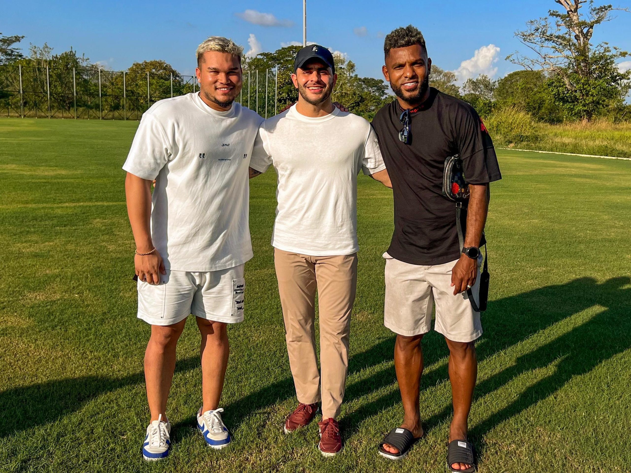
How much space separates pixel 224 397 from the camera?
356 centimetres

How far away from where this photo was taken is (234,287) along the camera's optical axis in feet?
10.1

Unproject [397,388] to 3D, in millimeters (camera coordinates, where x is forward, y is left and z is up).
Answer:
(3740, -548, -1021)

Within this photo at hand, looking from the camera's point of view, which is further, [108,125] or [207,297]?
[108,125]

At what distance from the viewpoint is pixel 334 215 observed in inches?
121

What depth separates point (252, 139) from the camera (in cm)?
306

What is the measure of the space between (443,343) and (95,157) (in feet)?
51.4

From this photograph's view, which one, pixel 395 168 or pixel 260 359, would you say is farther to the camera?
pixel 260 359

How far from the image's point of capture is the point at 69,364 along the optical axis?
3970mm

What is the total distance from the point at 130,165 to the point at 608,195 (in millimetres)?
13373

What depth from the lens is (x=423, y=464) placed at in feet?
9.55

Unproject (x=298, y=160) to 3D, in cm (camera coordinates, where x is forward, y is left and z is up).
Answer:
(301, 9, 41)

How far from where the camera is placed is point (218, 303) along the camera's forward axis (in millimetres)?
3041

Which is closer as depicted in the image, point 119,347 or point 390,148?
point 390,148

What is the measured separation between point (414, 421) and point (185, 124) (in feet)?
6.63

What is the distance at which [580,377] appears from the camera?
12.9 feet

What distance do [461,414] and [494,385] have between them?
92cm

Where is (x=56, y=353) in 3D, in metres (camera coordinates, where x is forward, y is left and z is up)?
(4.16, 1.93, -0.87)

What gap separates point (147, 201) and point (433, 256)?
1.51m

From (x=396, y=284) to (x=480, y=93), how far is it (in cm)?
8142

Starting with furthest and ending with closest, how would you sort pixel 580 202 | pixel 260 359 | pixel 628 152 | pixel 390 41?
1. pixel 628 152
2. pixel 580 202
3. pixel 260 359
4. pixel 390 41

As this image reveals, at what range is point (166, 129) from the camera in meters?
2.71

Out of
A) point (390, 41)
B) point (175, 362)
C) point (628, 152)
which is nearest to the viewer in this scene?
point (390, 41)
